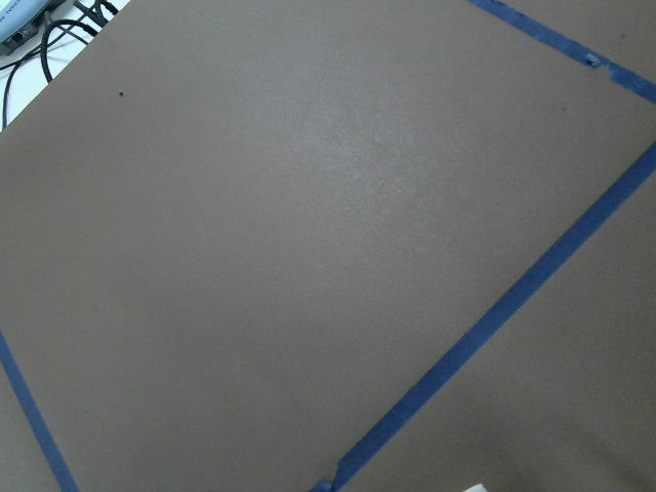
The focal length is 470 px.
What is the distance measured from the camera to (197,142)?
34.3 cm

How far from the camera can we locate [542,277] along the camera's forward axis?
0.793ft

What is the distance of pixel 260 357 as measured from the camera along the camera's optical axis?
0.277 m

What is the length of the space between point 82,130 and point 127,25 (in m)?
0.103

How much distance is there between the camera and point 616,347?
222mm

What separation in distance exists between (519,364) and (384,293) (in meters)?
0.077

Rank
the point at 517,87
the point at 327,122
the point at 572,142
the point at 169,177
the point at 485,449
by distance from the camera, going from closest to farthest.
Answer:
the point at 485,449, the point at 572,142, the point at 517,87, the point at 327,122, the point at 169,177

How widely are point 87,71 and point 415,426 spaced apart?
0.386 m

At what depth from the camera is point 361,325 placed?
0.264m

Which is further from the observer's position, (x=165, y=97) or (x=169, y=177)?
(x=165, y=97)

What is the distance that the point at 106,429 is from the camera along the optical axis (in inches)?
11.58

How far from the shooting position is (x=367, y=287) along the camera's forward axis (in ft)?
0.885

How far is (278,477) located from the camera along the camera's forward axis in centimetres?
25.3

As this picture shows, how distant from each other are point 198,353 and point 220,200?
0.101 meters

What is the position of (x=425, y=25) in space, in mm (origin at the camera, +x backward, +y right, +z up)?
(-313, 64, 145)

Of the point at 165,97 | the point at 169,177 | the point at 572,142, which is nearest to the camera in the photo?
the point at 572,142

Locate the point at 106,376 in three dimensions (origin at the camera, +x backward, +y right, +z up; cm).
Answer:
(-30.6, -14.4, -8.6)

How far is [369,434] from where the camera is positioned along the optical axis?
0.244 metres

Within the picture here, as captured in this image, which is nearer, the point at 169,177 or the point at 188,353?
the point at 188,353

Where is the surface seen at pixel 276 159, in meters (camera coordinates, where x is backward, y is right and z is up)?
(-0.317, -0.035, 0.057)

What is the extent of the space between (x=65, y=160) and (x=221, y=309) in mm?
201

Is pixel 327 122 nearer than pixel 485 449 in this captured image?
No

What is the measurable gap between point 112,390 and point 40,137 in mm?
232
